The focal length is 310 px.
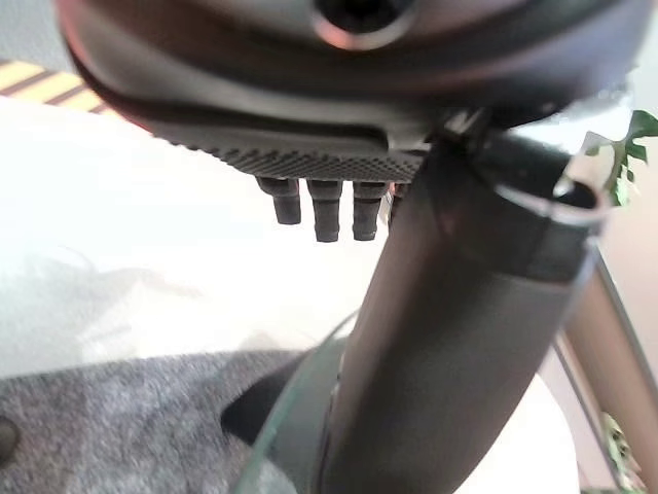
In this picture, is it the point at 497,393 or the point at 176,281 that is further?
the point at 176,281

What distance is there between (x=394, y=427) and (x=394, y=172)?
0.060m

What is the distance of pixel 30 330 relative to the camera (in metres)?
0.411

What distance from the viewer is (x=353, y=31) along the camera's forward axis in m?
0.044

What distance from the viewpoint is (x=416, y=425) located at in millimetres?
65

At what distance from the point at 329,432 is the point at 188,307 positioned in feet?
1.890

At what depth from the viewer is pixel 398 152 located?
2.60 inches

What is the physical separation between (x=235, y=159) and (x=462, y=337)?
0.065 m

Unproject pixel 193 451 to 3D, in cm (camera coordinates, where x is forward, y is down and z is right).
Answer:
(48.5, 29.7, -23.5)

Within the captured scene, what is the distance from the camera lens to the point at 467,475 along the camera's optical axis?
7.1 cm

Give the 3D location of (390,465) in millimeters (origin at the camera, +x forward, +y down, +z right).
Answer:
(69, 46, 10)

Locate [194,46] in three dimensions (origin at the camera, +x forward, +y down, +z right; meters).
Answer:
(0.047, -0.032, -0.023)

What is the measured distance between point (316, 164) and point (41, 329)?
21.40 inches

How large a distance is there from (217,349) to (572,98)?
2.070 feet

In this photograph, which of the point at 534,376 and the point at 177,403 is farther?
the point at 177,403

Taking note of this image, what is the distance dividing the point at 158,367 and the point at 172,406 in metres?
0.063

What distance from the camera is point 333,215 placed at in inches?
7.10

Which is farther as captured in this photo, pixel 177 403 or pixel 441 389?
pixel 177 403

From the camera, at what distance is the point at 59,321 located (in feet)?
1.433

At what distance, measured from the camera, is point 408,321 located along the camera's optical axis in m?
0.061

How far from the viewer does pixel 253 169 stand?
0.276 feet
